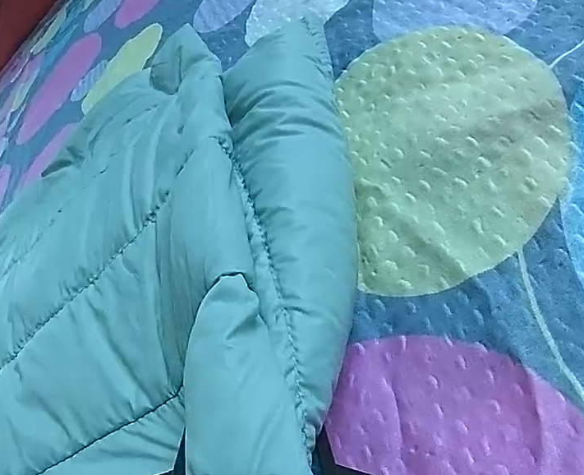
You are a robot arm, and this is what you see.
Question: How much further from the camera does the point at x=96, y=30 appear to be than the point at x=429, y=159? Reply in plain English.
Answer: Taking the point at x=429, y=159 as the reference, the point at x=96, y=30 is farther away by 38.1 centimeters.

Question: How much further from the camera does the point at x=23, y=48 appear to be than the point at x=252, y=421? Reply in plain English.
Answer: Taking the point at x=252, y=421 as the reference, the point at x=23, y=48 is farther away by 99.2 centimeters.

Question: Using depth, how far is the point at x=429, y=159 from the point at x=252, y=421? Reply in plain English.
Answer: As the crow flies, the point at x=429, y=159 to the point at x=252, y=421 is 9.8 centimeters.

Question: How far off is the point at x=23, y=48 from the point at x=450, y=334? Reply in plain English.
Answer: A straight line from the point at x=450, y=334 to the point at x=23, y=48 would be 130.5 centimeters long.

Question: Camera-to-point at x=450, y=334 range? Reply in plain English.
Answer: The distance between the lens and the point at x=450, y=334 is 12.4 centimeters.

Question: Depth of the point at x=341, y=442 from the viewer? Reply in plain English.
Answer: From the lens, the point at x=341, y=442 is about 12.6 centimeters away.

